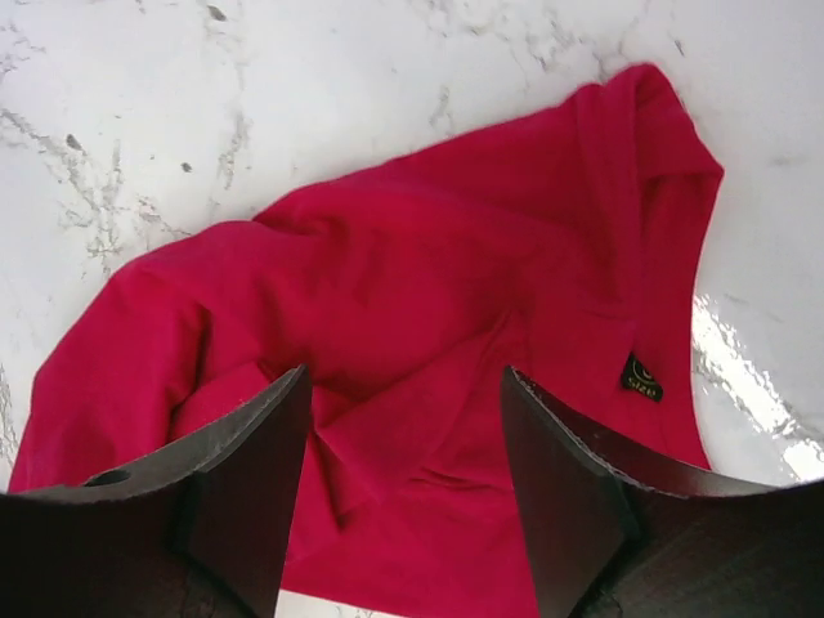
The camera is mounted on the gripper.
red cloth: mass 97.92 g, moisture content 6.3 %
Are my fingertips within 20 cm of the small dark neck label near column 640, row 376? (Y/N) Y
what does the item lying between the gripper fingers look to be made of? Soft woven or knit fabric
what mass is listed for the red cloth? The red cloth's mass is listed as 97.92 g.
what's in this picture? A wrist-camera view of a crumpled red piece of fabric with a small dark tag, lying on a white marbled surface with two dark gripper fingers in front of it.
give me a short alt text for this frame Rumpled red cloth on a white marbled surface, seen between two dark gripper fingers.
